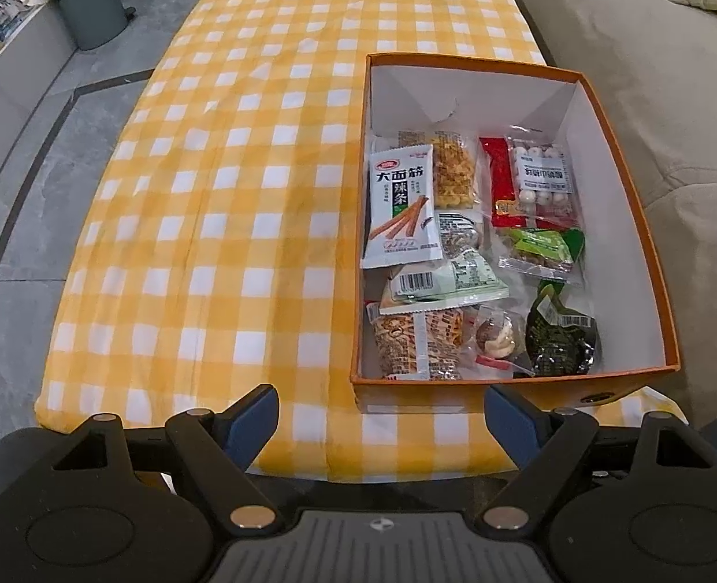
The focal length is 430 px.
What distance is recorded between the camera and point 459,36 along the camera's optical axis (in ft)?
1.774

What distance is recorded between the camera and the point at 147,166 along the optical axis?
45.6cm

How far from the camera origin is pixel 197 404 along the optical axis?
0.338 meters

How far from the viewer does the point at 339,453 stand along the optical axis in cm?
32.0

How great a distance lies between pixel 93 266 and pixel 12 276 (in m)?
0.816

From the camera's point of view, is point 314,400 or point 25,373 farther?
point 25,373

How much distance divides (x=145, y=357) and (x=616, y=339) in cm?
41.0

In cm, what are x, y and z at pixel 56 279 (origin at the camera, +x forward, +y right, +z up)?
(87.4, -74.8, 2.7)

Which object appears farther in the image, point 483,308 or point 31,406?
point 31,406

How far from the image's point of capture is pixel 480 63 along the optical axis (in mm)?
347

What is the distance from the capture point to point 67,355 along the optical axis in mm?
359

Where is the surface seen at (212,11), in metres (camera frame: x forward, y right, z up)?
(0.617, -0.267, 0.496)

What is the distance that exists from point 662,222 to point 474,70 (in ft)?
1.209

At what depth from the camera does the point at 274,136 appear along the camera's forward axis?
0.461 meters

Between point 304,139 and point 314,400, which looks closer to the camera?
point 314,400

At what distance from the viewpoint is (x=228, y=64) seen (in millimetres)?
534

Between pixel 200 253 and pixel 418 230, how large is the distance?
0.211 metres
